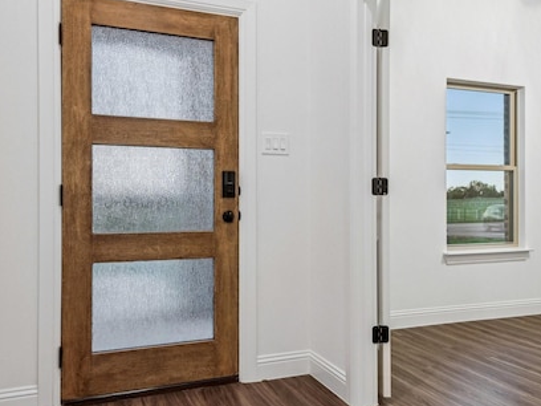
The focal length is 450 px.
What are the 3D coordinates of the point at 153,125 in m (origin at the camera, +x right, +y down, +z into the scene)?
(-0.62, -0.41, 2.40)

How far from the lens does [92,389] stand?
7.46 feet

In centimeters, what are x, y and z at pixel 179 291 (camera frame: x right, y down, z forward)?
(-50, 48, 246)

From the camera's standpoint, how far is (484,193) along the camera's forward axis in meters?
4.12

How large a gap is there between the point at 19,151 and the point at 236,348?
1518 millimetres

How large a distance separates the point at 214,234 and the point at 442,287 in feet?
7.28

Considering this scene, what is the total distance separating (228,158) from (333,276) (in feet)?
2.87

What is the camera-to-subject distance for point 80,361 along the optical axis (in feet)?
7.41

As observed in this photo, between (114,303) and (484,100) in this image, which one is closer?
(114,303)

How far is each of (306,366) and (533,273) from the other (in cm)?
263

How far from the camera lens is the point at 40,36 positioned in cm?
222

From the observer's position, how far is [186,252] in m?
2.45

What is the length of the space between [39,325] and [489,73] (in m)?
3.92

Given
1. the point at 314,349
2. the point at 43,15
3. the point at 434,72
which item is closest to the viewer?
the point at 43,15

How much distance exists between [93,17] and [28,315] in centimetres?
151

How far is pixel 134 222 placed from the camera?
238cm

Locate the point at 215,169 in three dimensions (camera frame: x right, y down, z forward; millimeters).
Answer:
(-307, -188, 2529)

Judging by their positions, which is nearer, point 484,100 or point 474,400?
point 474,400

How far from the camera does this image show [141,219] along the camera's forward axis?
240 centimetres

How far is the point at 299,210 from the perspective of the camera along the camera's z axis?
8.89 ft

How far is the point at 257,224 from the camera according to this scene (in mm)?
2603

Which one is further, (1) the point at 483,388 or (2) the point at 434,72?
(2) the point at 434,72

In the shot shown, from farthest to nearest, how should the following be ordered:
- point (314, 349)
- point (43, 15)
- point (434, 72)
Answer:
point (434, 72) > point (314, 349) > point (43, 15)
